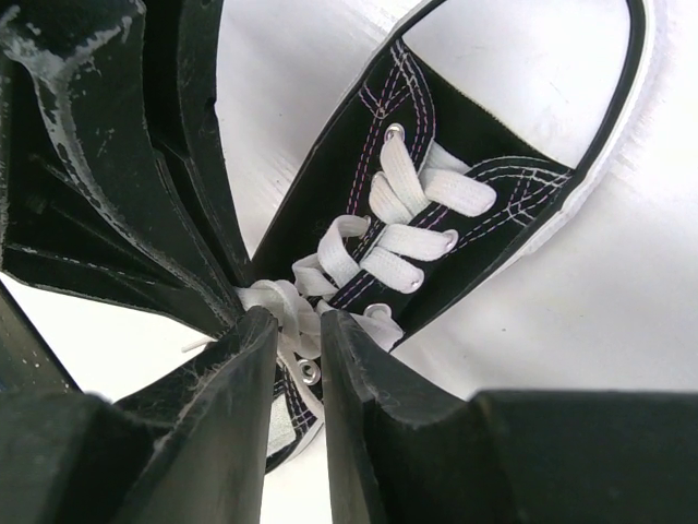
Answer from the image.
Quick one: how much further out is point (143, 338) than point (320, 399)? 0.100 metres
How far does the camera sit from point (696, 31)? 0.158 metres
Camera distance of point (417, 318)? 0.168 metres
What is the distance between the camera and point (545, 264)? 0.184 metres
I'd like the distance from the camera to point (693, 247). 0.167 metres
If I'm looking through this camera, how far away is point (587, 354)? 0.183 metres
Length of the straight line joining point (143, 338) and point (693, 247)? 0.262 metres
